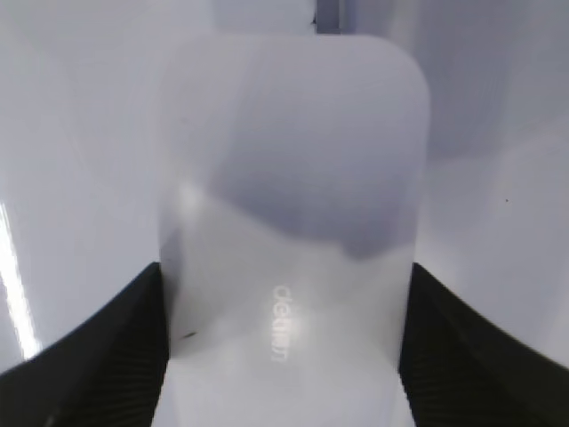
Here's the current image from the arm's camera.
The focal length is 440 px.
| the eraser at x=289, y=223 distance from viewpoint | 10 cm |
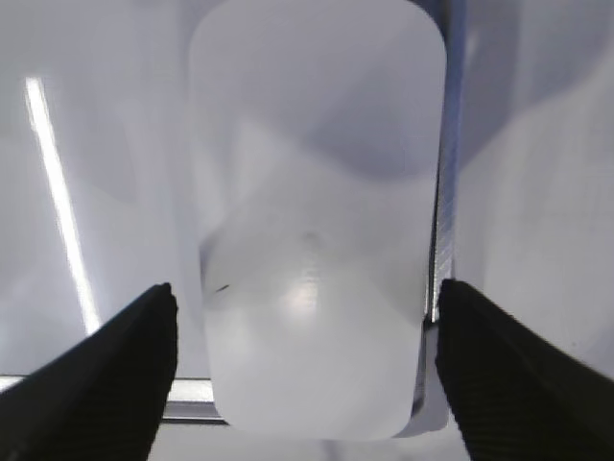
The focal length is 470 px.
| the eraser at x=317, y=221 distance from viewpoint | 12 cm |
